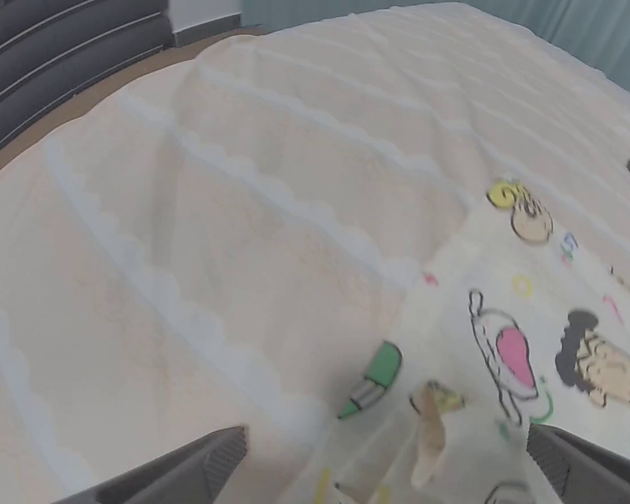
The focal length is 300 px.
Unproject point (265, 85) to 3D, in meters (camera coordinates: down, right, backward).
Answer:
(-0.140, -0.047, -0.244)

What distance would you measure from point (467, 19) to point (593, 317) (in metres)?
0.801

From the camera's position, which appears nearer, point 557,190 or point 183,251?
point 183,251

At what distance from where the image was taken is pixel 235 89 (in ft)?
0.788

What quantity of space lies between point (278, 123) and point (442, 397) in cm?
19.5

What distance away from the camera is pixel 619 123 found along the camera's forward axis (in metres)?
0.313

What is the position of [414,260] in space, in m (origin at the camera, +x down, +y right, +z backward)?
(0.003, 0.047, -0.139)

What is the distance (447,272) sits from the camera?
0.128 meters

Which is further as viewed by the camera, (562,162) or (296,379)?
(562,162)

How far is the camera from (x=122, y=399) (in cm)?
10.1

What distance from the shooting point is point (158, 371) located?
0.108 meters

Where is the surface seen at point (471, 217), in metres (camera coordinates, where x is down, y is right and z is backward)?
(-0.020, 0.083, -0.146)

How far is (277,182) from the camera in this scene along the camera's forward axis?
170mm

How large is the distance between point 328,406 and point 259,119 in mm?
190

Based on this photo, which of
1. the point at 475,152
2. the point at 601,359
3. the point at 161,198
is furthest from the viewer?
the point at 475,152

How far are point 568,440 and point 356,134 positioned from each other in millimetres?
204

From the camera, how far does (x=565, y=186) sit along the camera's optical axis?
18.7 cm

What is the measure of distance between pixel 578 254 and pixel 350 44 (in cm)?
34.1

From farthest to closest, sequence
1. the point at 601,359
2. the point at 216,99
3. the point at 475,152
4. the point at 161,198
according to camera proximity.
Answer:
the point at 216,99 → the point at 475,152 → the point at 161,198 → the point at 601,359

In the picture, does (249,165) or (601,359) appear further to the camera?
(249,165)

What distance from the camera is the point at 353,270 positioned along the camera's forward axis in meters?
0.136

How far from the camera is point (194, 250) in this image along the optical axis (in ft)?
0.465

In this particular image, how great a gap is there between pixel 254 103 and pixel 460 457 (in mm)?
255
